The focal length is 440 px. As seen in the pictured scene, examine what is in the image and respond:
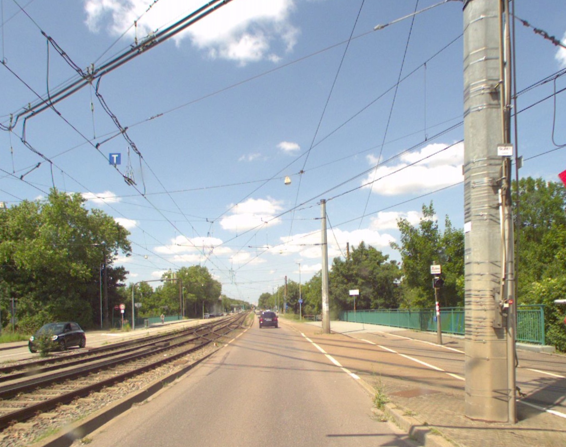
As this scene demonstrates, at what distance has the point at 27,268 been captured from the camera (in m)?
52.4

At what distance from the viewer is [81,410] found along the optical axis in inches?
242

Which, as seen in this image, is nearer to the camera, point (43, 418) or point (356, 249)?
point (43, 418)

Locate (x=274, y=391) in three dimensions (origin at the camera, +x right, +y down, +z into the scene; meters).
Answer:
(-0.17, 3.13, 8.03)

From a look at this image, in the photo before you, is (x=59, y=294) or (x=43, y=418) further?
(x=59, y=294)

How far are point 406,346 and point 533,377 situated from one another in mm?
8128

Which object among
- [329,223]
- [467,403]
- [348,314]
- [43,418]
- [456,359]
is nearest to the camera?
[467,403]

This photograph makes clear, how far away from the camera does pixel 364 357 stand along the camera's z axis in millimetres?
13684

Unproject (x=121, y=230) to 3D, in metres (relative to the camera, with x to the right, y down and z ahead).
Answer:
(-22.30, 1.11, 61.16)

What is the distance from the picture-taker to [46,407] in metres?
6.90

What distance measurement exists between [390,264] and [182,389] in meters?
54.9

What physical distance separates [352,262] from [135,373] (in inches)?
1808

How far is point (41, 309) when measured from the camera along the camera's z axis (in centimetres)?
5313

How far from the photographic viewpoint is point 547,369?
1038 cm

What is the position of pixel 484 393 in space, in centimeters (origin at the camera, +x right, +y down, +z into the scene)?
(261, 216, 553)

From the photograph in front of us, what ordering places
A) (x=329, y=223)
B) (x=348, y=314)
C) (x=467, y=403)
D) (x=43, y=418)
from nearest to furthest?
(x=467, y=403) → (x=43, y=418) → (x=329, y=223) → (x=348, y=314)

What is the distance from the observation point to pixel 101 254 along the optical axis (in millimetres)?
63093

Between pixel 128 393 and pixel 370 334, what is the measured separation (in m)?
19.9

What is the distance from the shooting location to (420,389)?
7.54 m

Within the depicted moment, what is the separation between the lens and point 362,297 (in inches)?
2200

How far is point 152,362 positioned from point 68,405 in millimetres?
8033

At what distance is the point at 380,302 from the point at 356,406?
4671 centimetres
